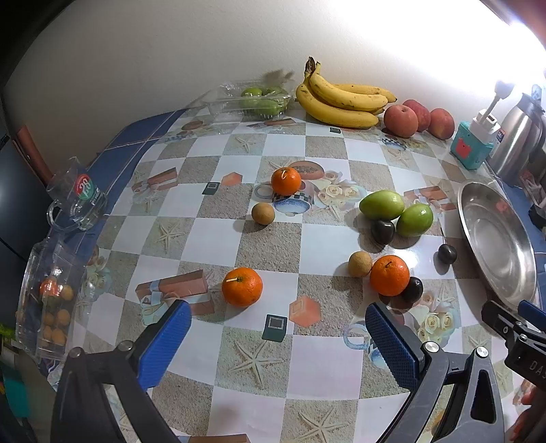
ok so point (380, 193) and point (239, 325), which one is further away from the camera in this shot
point (380, 193)
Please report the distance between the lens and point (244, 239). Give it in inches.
9.2
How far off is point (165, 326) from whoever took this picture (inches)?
3.1
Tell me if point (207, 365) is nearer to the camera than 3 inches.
nope
